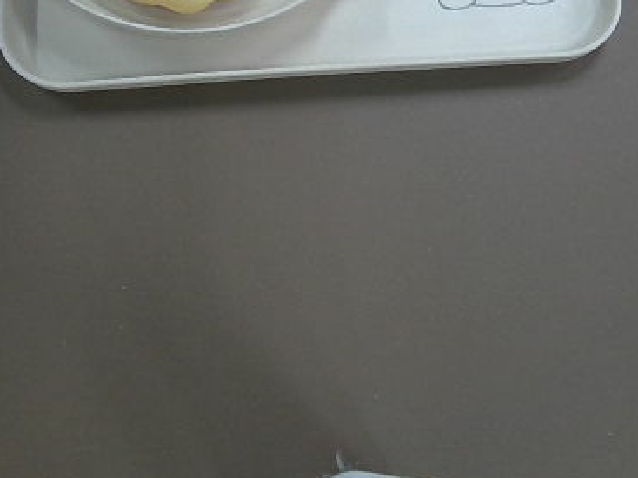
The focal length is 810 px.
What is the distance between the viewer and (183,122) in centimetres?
39.0

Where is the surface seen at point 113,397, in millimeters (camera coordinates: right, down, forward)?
(-89, 69, 360)

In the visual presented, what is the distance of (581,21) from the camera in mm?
403

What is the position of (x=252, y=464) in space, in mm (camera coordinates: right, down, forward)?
(-28, 96, 354)

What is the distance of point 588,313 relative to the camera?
37.1cm

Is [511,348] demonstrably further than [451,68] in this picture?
No

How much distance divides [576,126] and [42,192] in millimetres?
258

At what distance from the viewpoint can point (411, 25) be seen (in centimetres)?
40.1

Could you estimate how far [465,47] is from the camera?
15.72 inches

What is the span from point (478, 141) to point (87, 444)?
0.225m

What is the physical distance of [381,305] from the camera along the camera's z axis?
37.0 centimetres

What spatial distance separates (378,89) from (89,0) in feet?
0.486

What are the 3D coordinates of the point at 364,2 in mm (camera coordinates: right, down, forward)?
(23, -120, 404)

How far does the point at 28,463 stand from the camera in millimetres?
353

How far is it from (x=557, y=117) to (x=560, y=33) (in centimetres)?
4.5

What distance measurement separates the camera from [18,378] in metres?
0.361

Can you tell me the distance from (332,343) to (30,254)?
144mm

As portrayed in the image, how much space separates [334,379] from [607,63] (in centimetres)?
20.8

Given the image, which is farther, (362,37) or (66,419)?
(362,37)

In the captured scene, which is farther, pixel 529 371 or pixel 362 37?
pixel 362 37

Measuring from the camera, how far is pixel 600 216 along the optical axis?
381 mm
